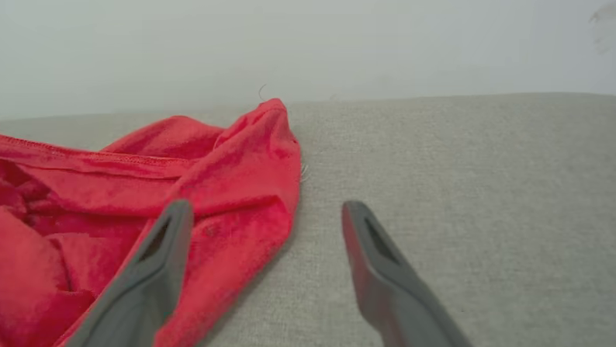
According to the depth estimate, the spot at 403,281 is 8.2 cm from the camera.
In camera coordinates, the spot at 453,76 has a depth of 57.6 cm.
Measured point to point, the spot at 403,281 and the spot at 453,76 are 55.3 cm apart.
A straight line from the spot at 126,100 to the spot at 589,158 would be 61.7 cm long.
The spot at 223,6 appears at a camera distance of 52.5 cm.
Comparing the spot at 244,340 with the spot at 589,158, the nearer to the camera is the spot at 244,340.
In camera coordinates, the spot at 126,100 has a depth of 61.6 cm.
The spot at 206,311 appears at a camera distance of 17.9 cm.
